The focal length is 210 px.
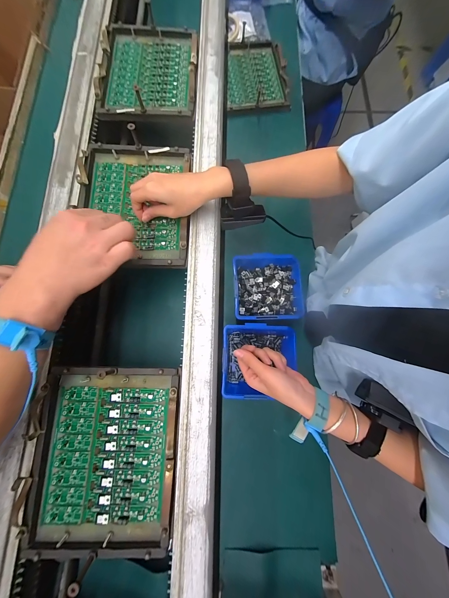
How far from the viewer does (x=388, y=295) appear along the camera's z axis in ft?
0.71

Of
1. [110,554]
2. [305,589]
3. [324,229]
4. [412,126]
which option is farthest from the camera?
[324,229]

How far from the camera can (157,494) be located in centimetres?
27.6

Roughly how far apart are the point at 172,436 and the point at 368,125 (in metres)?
1.96

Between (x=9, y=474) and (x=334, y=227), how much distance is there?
4.590 ft

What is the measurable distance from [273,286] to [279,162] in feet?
0.69

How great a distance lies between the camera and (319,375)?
0.40 m

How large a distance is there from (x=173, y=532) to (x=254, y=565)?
200 mm

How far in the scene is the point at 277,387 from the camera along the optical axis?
0.28 meters

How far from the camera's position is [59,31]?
1.756 ft

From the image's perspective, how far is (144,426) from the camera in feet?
0.95

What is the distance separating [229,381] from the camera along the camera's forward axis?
15.44 inches

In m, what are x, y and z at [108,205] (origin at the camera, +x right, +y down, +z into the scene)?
(-0.196, -0.158, 0.353)

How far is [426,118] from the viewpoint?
0.20 meters

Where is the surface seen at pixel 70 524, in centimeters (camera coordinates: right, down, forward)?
(-19.5, 28.7, 26.4)

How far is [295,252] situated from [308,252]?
0.097ft

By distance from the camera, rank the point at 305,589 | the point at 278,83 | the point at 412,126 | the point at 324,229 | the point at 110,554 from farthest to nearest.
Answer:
the point at 324,229, the point at 278,83, the point at 305,589, the point at 110,554, the point at 412,126

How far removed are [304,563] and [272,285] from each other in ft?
1.56

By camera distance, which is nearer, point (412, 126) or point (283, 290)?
point (412, 126)

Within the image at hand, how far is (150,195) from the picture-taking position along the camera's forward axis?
0.29 meters

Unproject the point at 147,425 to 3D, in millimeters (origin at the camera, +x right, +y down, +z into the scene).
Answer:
(-106, 176, 289)

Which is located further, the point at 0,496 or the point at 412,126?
the point at 0,496

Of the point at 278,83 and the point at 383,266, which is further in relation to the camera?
the point at 278,83
